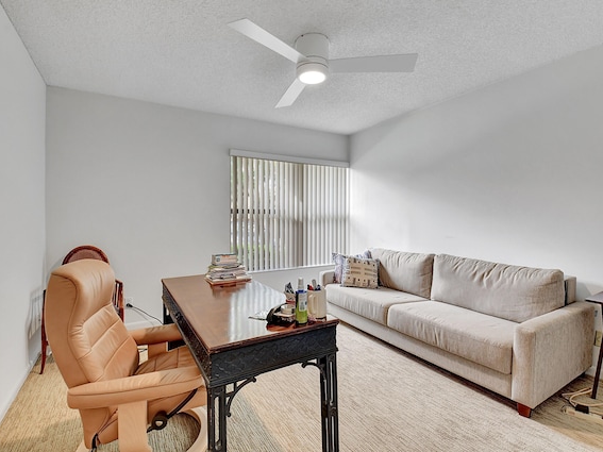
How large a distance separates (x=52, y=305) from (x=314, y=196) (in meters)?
3.82

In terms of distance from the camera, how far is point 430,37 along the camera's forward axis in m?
2.31

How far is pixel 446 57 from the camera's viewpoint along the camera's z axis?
2.61 metres

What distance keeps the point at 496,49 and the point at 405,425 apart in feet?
9.38

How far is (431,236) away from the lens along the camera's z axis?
381 cm

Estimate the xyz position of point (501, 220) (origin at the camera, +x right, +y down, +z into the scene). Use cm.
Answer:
(200, -5, 313)

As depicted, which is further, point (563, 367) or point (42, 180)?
point (42, 180)

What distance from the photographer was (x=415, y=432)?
1.90 metres

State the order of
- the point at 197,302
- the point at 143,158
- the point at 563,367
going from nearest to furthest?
the point at 197,302, the point at 563,367, the point at 143,158

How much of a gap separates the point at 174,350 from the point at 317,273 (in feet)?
10.3

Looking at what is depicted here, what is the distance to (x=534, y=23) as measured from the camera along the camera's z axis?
2.17 meters

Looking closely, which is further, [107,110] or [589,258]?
[107,110]

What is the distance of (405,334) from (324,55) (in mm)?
2438

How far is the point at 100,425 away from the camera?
130 centimetres

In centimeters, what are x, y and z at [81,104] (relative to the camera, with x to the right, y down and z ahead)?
(-232, -128, 321)

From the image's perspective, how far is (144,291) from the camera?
11.7 ft

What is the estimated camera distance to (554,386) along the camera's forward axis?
2175mm

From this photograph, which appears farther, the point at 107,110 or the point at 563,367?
the point at 107,110

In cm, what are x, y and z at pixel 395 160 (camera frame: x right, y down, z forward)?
(129, -91, 428)

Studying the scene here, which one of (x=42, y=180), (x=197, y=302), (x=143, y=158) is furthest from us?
(x=143, y=158)

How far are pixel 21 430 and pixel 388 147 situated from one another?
4.53 m

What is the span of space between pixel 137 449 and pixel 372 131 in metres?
4.44

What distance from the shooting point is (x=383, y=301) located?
3139 millimetres
